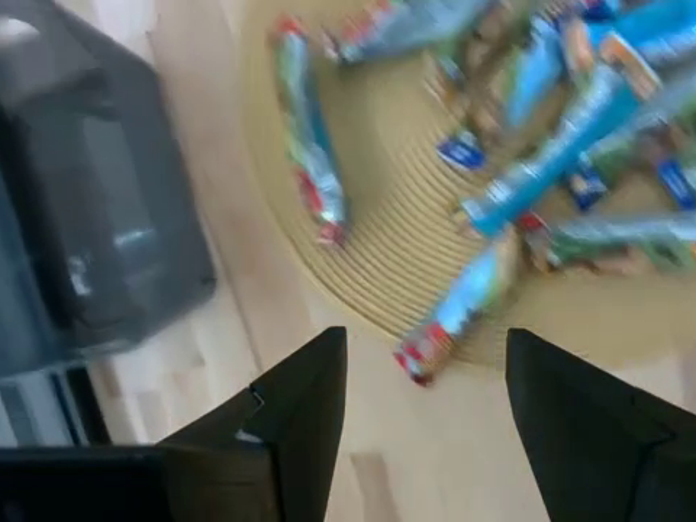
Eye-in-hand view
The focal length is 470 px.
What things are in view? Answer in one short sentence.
I see several colourful wrapped bars on a round tan mat, a dark grey plastic-looking object, a light wooden surface and my black gripper fingers.

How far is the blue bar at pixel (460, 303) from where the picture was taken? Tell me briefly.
270 mm or so.

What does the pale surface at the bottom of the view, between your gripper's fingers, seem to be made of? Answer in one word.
Wood

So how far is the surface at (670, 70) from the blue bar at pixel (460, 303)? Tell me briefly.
Best guess: 170 mm.

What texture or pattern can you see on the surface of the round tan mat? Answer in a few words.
Curved concentric ridges

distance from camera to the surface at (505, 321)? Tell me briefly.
287 mm from the camera.

